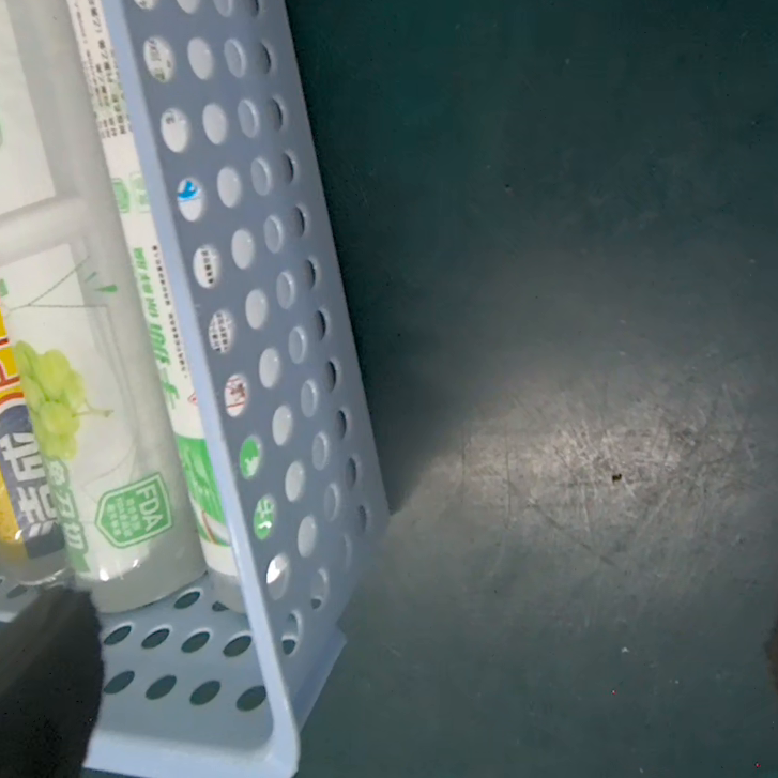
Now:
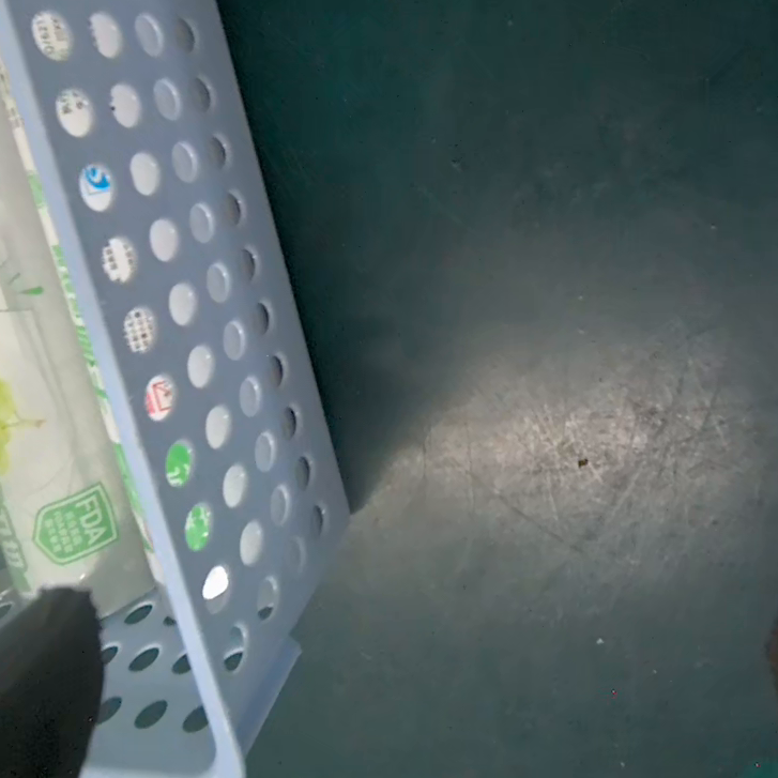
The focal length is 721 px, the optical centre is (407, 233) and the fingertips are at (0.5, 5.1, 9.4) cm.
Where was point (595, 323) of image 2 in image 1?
[636, 346]
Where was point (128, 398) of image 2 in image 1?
[214, 394]
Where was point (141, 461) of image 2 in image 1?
[223, 452]
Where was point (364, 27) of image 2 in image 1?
[428, 57]
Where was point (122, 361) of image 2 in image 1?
[209, 359]
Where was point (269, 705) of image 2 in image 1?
[318, 689]
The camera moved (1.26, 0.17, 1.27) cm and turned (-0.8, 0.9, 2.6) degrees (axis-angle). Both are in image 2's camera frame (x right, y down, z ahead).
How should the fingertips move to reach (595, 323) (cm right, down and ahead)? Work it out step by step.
Match in image 1: (636, 346)
Lens distortion: small
Without the rotation = (636, 346) rotated by (0.8, -0.9, -2.6) degrees = (628, 325)
Shift in x = 628 - 595 = 33 px
Pixels from centre = 628 - 407 = 221 px
Depth = (focal length * move right - pixels from centre * move ahead) / shift = (721 * 1.26 - 221 * 1.27) / 33 = (908.46 - 280.67) / 33 = 627.79 / 33 = 19.0 cm
Right of the camera ~ 5.0 cm
Down from the camera ~ 2.2 cm
Offset = (right, down, depth) - fingertips = (5.0, 2.2, 19.0) - (0.5, 5.1, 9.4) = (4.5, -2.9, 9.6) cm
Is that point where the fingertips would close? no
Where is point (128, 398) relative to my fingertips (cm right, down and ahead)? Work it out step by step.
Match in image 1: (214, 394)
Lens distortion: small
Without the rotation = (214, 394) rotated by (0.8, -0.9, -2.6) degrees = (210, 393)
Shift in x = 210 - 128 = 82 px
Pixels from centre = 210 - 407 = -197 px
Depth = (focal length * move right - pixels from centre * move ahead) / shift = (721 * 1.26 - (-197) * 1.27) / 82 = (908.46 - (-250.19)) / 82 = 1158.65 / 82 = 14.1 cm
Right of the camera ~ -5.5 cm
Down from the camera ~ 3.0 cm
Offset = (right, down, depth) - fingertips = (-5.5, 3.0, 14.1) - (0.5, 5.1, 9.4) = (-6.0, -2.1, 4.7) cm
Is that point where the fingertips would close? no
